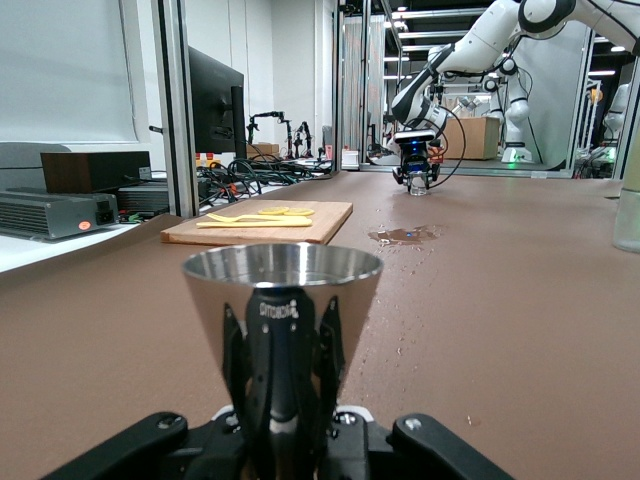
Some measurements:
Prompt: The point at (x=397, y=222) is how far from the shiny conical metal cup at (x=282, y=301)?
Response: 647 mm

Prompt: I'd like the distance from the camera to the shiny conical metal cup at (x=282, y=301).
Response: 81 mm

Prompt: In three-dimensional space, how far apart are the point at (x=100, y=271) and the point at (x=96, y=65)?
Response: 2898 mm

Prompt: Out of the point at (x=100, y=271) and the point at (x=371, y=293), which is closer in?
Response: the point at (x=371, y=293)

